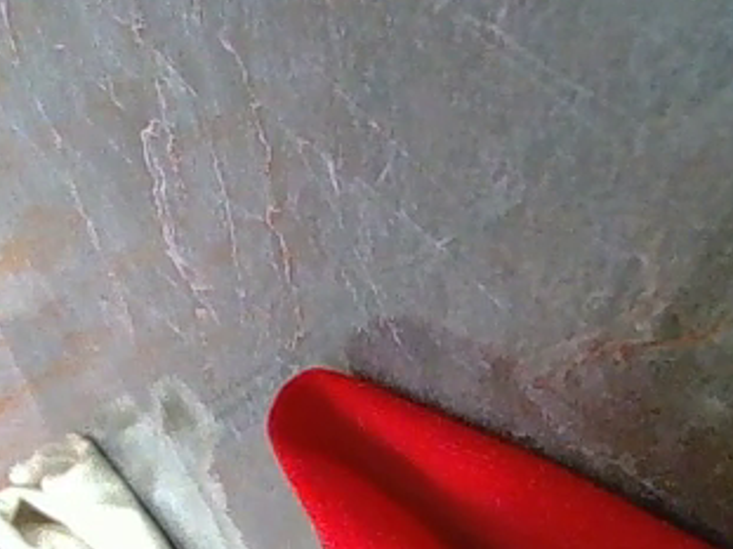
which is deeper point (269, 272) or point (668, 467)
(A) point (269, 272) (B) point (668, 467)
A
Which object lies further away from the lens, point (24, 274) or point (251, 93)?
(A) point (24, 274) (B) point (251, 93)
A
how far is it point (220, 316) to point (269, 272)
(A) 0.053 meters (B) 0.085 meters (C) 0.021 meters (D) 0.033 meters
D
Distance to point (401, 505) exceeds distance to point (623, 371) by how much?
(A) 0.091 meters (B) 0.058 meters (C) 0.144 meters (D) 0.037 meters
D
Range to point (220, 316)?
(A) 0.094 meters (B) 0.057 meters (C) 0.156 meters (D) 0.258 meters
C
